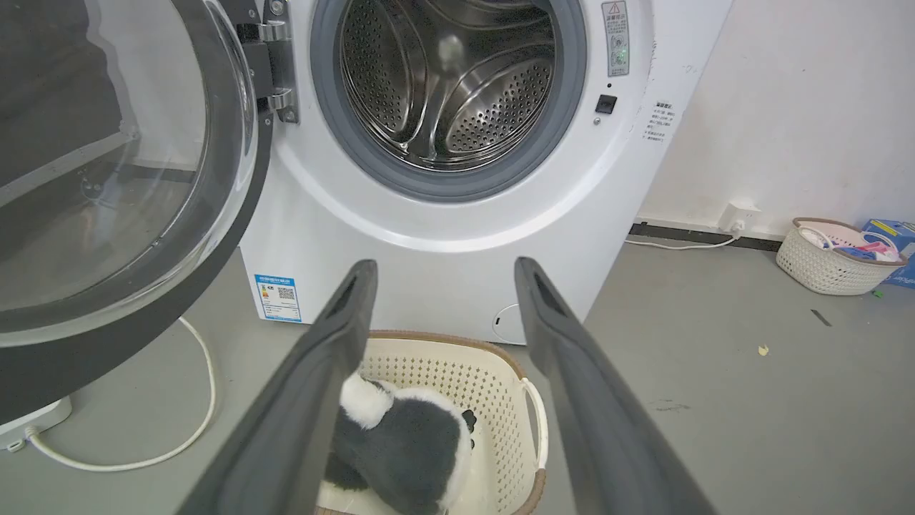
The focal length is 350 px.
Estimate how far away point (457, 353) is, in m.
0.53
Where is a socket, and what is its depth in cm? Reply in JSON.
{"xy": [741, 212], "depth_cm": 106.5}
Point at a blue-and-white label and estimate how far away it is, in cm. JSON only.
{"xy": [277, 294], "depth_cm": 61.5}
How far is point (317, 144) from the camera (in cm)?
48.1
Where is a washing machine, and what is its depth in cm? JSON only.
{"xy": [551, 79], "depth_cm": 46.6}
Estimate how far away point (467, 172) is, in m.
0.52
